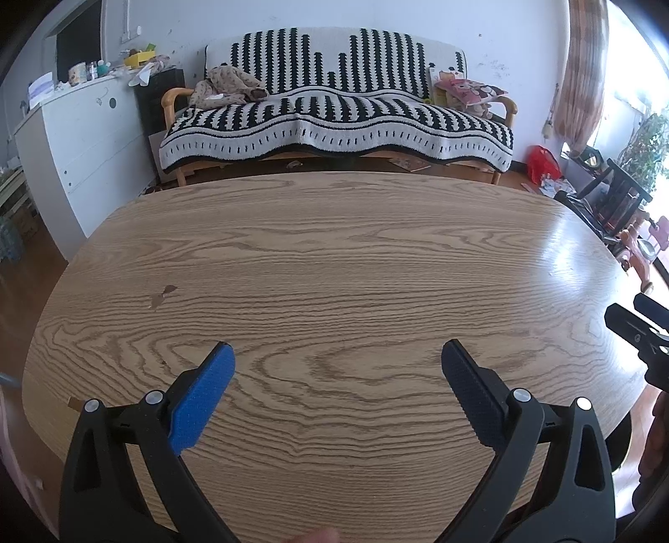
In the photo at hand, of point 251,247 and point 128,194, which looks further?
point 128,194

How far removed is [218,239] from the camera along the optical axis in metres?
0.324

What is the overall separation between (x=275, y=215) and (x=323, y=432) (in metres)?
0.292

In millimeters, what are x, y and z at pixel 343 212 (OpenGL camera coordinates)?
(11, 86, -369)

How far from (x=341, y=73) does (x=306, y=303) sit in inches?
56.58

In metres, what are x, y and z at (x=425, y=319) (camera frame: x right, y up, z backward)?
(0.089, -0.048, -0.243)

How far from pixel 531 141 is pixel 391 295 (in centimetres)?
249.8

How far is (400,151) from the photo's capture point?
97.1 cm

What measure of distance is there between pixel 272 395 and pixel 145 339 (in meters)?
0.154

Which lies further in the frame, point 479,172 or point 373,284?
point 479,172

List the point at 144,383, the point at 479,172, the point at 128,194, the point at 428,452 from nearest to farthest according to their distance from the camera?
the point at 428,452
the point at 144,383
the point at 128,194
the point at 479,172

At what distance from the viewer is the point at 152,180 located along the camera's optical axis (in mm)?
1313

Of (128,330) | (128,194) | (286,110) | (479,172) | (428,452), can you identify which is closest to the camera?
(428,452)

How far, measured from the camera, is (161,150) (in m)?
0.841

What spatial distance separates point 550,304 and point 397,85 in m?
1.453

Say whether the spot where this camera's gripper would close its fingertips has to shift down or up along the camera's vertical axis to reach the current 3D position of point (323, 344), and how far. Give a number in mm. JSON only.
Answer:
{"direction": "down", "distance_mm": 31}

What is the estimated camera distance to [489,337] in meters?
0.226

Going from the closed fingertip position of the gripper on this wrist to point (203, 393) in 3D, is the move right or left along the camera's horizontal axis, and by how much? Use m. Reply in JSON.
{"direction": "left", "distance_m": 0.047}

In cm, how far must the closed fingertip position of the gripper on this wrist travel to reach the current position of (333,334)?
10.4

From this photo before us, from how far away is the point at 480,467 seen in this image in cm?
13.7

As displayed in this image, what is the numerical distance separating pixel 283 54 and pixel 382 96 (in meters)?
0.624

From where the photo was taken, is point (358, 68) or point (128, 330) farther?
point (358, 68)

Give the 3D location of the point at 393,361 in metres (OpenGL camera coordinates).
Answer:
(0.051, -0.079, -0.213)

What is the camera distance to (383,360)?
21.4cm

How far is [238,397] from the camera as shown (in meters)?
0.184

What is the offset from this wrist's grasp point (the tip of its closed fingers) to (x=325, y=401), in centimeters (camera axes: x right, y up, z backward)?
(-0.8, -6.9, -5.7)

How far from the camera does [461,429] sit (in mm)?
165
